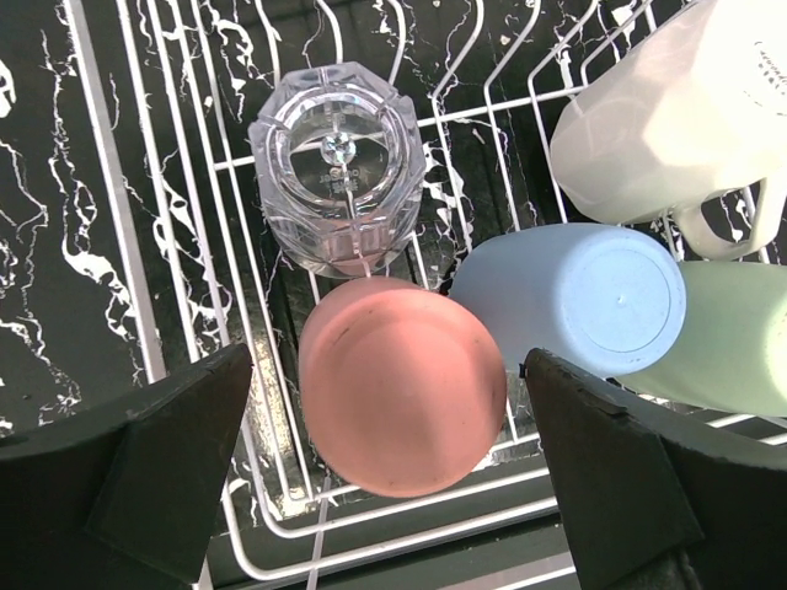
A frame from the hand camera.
- Suppose the picture is mirrored top-to-bottom. Is the blue cup @ (592, 294) then to the right or left of the salmon-pink cup @ (400, 368)?
a. left b. right
- b. right
- Would the cream-white mug be on the left or right hand side of a person facing the camera head-on?
a. right b. left
- b. left
- After rotating the image a quarter turn to the left, would the cream-white mug sit above or below the salmon-pink cup @ (400, 368)?
a. below b. above
- b. above
